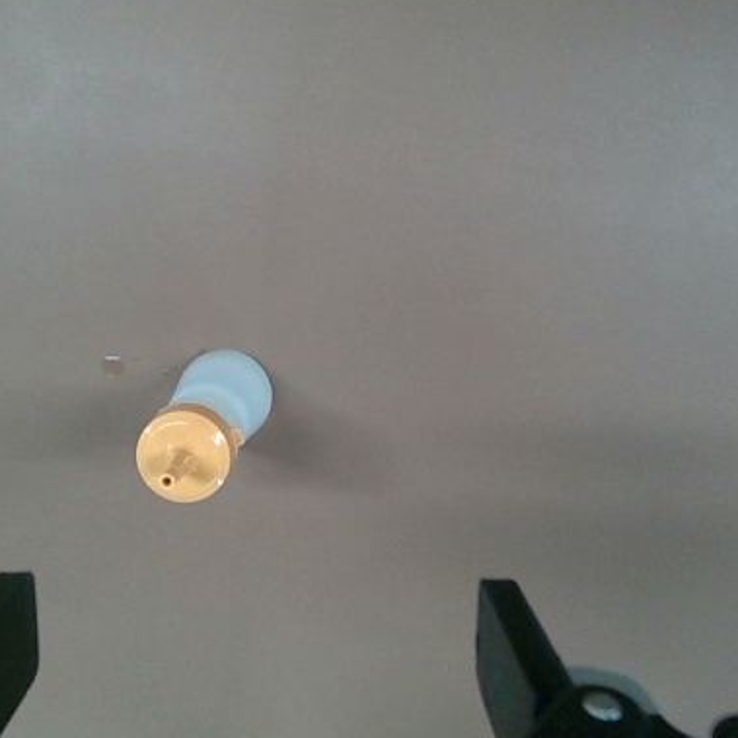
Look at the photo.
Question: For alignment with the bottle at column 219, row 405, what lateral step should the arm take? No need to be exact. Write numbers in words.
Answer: Left four centimetres.

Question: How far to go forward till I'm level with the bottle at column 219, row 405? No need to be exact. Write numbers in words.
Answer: Twenty-nine centimetres.

